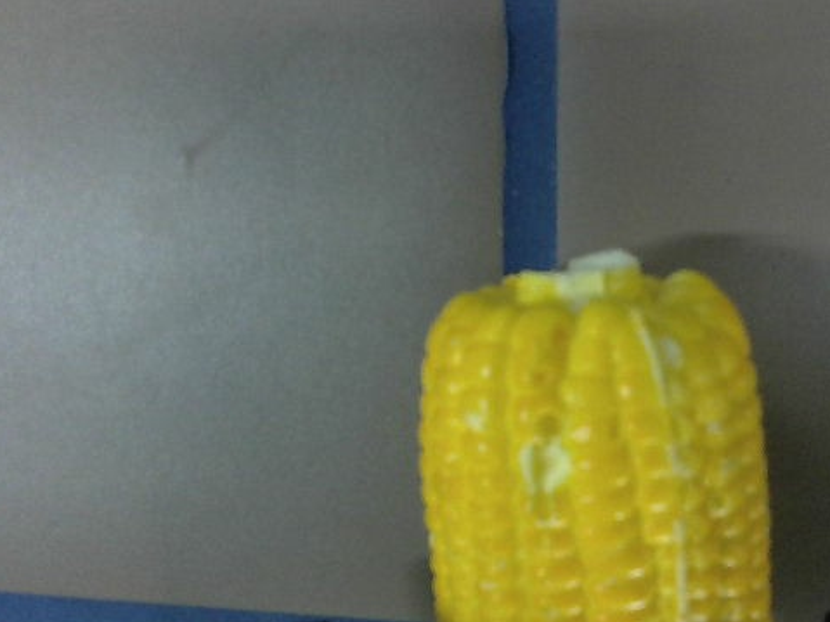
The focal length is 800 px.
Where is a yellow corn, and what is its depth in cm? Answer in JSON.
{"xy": [596, 487], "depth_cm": 10.5}
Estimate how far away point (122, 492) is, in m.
0.167
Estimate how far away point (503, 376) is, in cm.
10.7
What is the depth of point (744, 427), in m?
0.110
